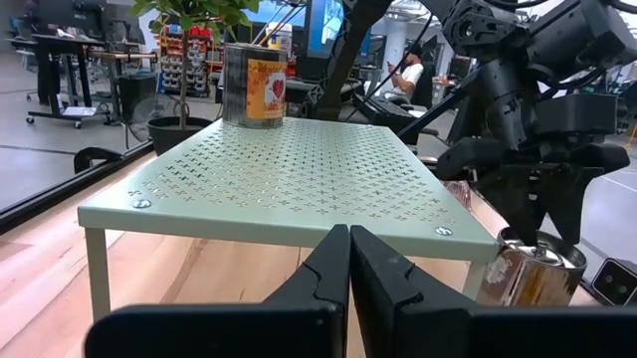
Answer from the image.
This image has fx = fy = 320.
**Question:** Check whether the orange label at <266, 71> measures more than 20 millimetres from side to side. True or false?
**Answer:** True

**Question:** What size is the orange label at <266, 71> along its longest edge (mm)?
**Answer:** About 66 millimetres

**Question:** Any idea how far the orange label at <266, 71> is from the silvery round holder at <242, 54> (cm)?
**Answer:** About 3.1 centimetres

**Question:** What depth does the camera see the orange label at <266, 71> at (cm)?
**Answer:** About 37.0 centimetres

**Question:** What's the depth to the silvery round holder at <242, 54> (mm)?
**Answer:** About 360 millimetres

